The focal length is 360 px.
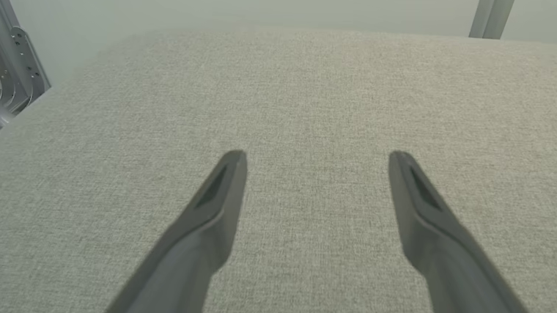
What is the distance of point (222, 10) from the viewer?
28.74 inches

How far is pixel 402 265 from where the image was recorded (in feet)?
0.60

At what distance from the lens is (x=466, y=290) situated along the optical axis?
64 mm

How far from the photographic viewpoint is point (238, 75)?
0.34m

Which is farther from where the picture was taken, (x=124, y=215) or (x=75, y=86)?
(x=75, y=86)

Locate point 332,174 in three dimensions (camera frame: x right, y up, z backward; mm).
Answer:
(36, -12, -232)

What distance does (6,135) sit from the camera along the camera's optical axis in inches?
11.95

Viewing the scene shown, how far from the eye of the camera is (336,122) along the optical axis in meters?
0.27

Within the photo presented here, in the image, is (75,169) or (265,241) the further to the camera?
(75,169)

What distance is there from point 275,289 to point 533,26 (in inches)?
31.84

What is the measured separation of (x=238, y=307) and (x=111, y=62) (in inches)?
12.65

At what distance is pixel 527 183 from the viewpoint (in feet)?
0.71

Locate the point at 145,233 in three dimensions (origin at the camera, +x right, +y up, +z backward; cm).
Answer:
(-7.4, -4.3, -20.8)

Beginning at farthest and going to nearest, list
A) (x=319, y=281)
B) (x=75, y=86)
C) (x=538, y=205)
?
(x=75, y=86) > (x=538, y=205) > (x=319, y=281)

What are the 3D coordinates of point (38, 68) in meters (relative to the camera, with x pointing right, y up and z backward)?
(-0.551, 0.203, -0.844)

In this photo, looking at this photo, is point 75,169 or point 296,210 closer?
point 296,210

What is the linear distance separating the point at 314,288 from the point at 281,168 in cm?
8.4

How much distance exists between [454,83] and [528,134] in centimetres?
8.3

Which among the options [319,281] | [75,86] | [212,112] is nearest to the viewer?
[319,281]

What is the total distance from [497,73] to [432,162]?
165 mm

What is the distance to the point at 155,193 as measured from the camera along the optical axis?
0.23 metres

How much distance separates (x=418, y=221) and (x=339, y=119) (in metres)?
0.20

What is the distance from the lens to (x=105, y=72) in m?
0.37
